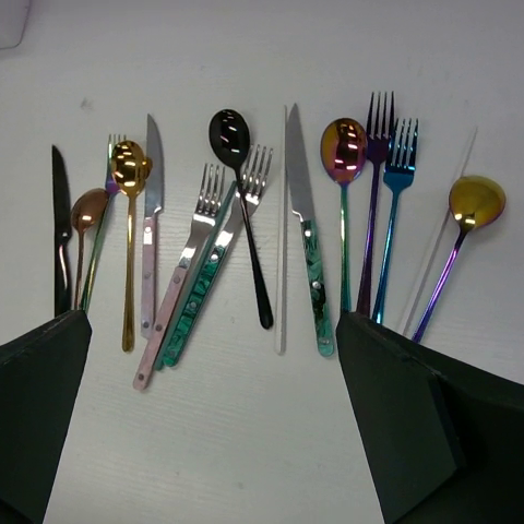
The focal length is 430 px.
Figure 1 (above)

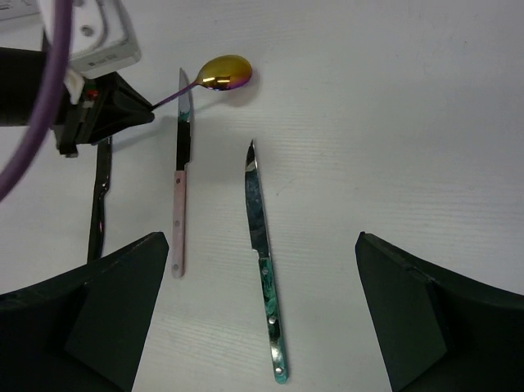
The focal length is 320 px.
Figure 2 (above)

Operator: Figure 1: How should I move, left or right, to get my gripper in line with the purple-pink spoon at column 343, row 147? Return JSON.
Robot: {"result": "right"}
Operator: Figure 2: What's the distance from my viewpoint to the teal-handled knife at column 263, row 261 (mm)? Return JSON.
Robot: {"result_mm": 310}
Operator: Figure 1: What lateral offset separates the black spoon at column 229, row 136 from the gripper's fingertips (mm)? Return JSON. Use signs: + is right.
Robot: {"right_mm": 16}
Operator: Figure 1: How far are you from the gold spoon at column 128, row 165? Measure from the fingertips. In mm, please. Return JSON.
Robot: {"result_mm": 308}
